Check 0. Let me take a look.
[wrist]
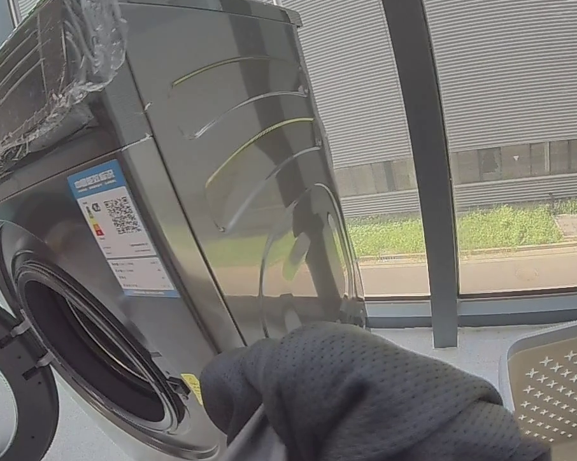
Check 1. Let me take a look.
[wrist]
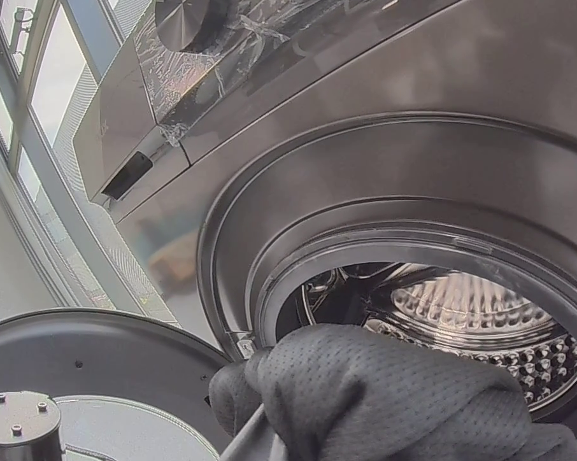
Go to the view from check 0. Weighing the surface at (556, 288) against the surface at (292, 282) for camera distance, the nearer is the surface at (292, 282).
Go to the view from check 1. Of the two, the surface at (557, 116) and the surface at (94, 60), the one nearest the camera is the surface at (557, 116).
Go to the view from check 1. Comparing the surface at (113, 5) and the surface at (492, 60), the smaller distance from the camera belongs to the surface at (492, 60).
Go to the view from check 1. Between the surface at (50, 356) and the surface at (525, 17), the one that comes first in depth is the surface at (525, 17).
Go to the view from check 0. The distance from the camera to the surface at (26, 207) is 282 mm.
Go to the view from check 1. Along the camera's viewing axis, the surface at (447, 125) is 144 mm out.
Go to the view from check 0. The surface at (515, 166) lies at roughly 692 mm from the camera.
